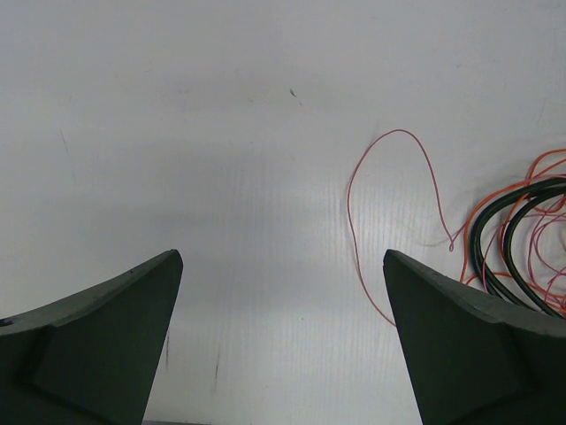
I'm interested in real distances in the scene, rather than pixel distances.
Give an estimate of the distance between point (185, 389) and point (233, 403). The direct distance between point (185, 389) and point (233, 403) works out to 0.04 m.
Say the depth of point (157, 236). The camera sees point (157, 236) at a depth of 0.28 m.
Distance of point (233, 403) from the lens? Judging by eye, point (233, 403) is 0.28 m from the camera.
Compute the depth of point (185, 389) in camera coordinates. Point (185, 389) sits 0.28 m from the camera.
